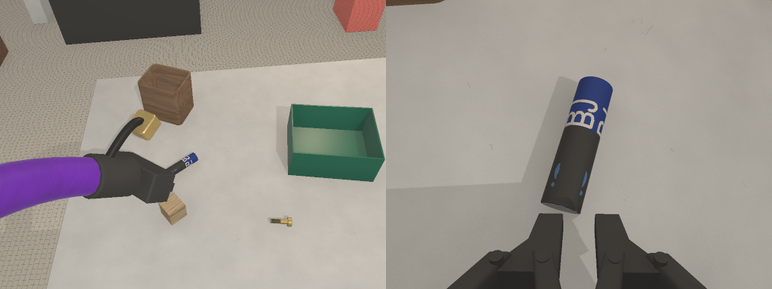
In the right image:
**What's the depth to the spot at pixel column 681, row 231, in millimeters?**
134 mm

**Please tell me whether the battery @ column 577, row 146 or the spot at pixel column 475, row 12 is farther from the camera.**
The spot at pixel column 475, row 12

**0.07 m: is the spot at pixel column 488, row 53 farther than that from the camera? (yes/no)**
Yes

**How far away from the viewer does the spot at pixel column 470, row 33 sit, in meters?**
0.149 m

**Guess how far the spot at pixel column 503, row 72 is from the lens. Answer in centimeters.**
14.5 cm

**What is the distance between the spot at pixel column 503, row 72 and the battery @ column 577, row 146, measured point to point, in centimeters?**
6.3 cm

